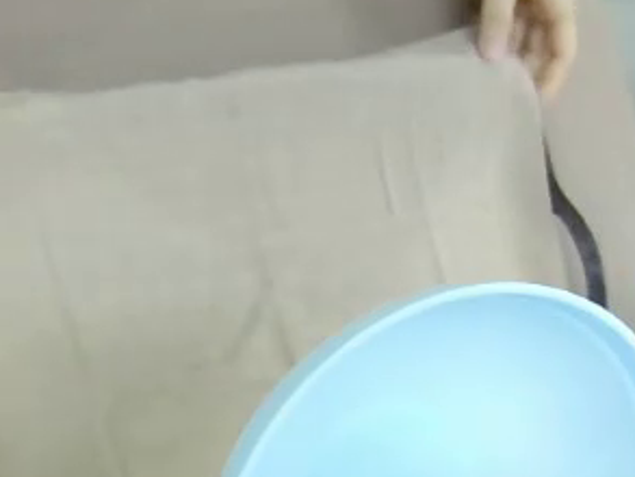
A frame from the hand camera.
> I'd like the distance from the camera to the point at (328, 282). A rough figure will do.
42 cm.
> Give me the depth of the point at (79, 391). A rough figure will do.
36 cm.
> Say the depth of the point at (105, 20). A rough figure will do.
44 cm.
